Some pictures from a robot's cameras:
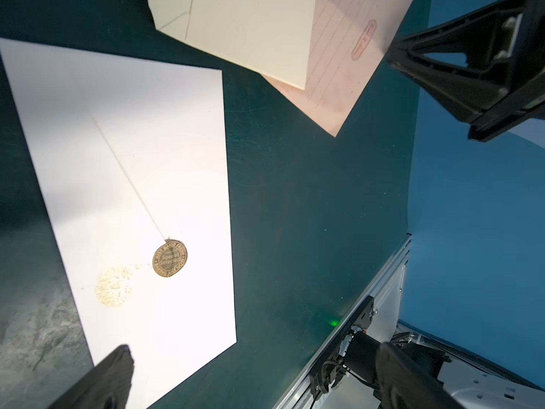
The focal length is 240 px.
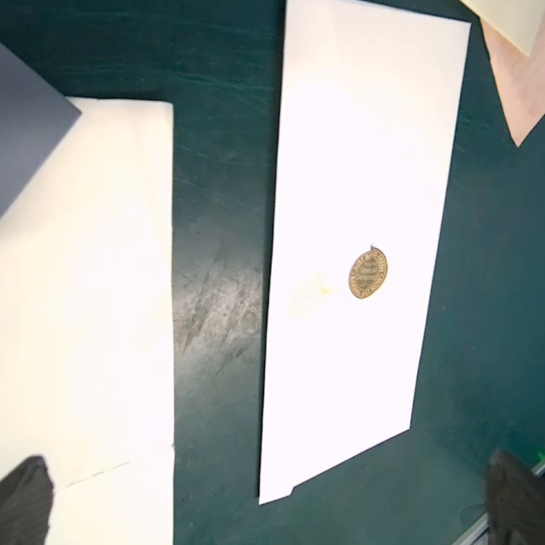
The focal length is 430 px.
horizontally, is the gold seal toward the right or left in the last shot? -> Right
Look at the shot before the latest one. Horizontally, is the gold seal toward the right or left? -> Left
